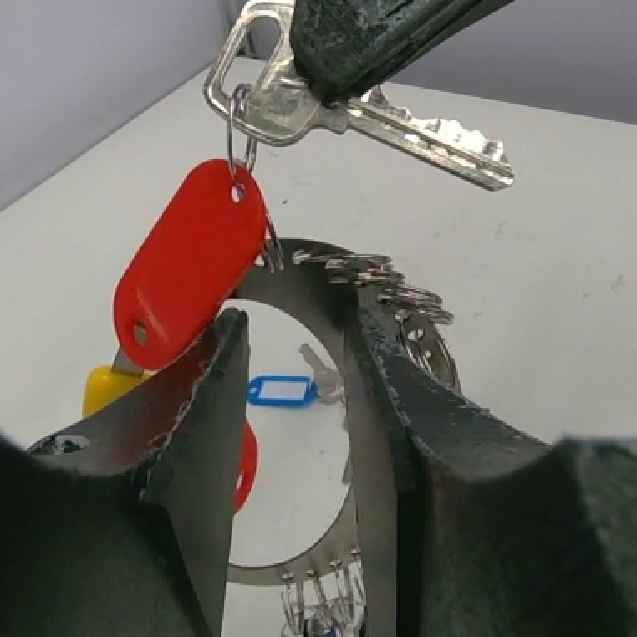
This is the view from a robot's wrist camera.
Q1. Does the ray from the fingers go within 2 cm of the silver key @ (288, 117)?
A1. No.

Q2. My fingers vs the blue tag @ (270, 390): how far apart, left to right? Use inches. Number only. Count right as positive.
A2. -0.8

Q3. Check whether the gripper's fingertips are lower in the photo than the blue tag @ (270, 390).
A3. No.

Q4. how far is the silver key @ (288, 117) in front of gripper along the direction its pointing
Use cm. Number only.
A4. 1.3

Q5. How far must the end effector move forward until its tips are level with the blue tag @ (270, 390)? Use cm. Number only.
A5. 11.7

